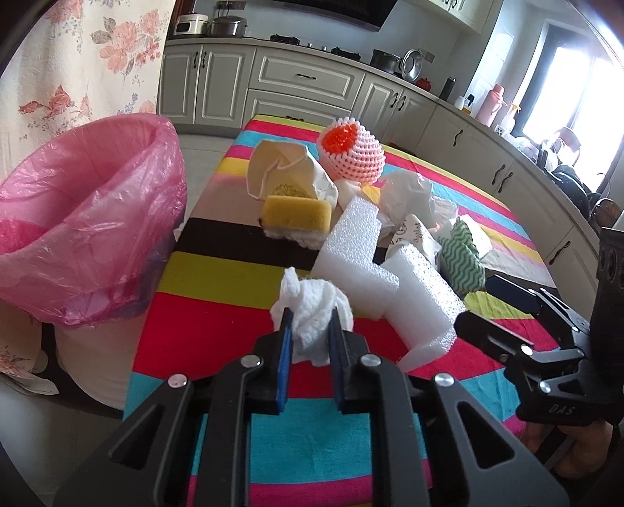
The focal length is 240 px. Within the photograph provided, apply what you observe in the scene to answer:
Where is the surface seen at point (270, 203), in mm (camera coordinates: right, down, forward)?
(-29, -40, 175)

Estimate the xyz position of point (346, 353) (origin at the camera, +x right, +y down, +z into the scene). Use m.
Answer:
(0.013, 0.036, 0.084)

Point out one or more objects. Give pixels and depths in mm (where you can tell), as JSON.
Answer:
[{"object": "yellow sponge", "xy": [296, 214], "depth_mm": 175}, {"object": "striped tablecloth", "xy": [273, 448], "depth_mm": 115}, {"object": "foam fruit net", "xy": [353, 152]}, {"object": "pink-lined bin", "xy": [90, 202]}, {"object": "crumpled white tissue", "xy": [312, 312], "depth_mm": 112}]

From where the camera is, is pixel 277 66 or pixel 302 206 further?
pixel 277 66

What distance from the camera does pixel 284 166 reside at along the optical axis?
184 millimetres

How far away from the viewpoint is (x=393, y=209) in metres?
0.26

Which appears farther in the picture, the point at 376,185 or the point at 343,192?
the point at 376,185

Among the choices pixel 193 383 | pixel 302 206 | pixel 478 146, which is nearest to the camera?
pixel 193 383

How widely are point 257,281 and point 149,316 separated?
94mm

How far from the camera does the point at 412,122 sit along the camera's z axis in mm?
1483

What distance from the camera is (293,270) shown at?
4.84 inches

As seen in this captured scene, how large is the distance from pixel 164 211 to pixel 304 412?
0.636ft

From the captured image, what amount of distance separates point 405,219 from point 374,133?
5.369 feet

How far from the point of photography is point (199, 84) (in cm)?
122.9

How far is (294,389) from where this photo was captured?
5.74 inches

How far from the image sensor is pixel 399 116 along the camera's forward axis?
1.46 m

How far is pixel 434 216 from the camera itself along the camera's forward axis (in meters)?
0.26

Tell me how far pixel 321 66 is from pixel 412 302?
164.9cm
